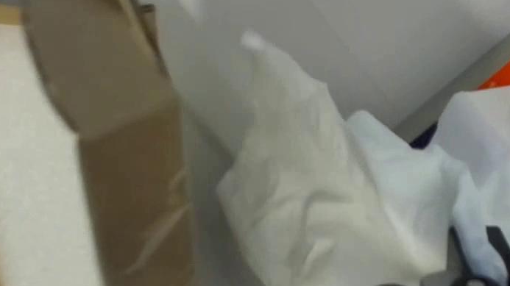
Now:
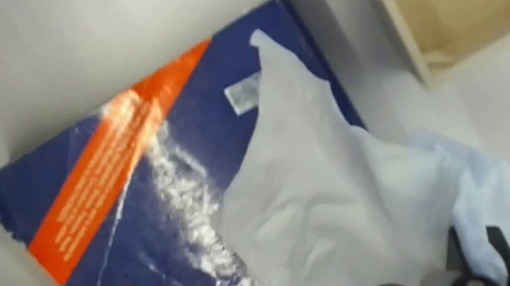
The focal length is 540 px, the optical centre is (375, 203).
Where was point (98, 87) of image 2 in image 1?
[424, 87]
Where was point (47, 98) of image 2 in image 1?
[372, 108]
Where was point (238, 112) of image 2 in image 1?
out of view
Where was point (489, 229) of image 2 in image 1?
moved
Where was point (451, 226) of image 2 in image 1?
moved
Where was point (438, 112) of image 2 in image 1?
out of view
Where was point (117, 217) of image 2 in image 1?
hidden
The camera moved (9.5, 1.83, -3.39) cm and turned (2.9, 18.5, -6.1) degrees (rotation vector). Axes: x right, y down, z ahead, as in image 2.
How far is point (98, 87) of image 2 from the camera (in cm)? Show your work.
Same point in image 1: (424, 87)
Lens distortion: small
Without the rotation = (424, 87) rotated by (-2.9, -18.5, 6.1) degrees = (259, 110)
Shift in x = 259 − 98 = 161 px
Pixels from centre = 259 − 375 = -116 px
Depth = (focal length × move right − pixels from centre × move ahead) ÷ shift = (540 × 9.5 − (-116) × (-3.39)) ÷ 161 = (5130 − 393.24) ÷ 161 = 4736.76 ÷ 161 = 29.4 cm
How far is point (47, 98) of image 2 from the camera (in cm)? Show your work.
Same point in image 1: (372, 108)
Lens distortion: small
Without the rotation = (372, 108) rotated by (-2.9, -18.5, 6.1) degrees = (201, 122)
Shift in x = 201 − 47 = 154 px
Pixels from centre = 201 − 375 = -174 px
Depth = (focal length × move right − pixels from centre × move ahead) ÷ shift = (540 × 9.5 − (-174) × (-3.39)) ÷ 154 = (5130 − 589.86) ÷ 154 = 4540.14 ÷ 154 = 29.5 cm
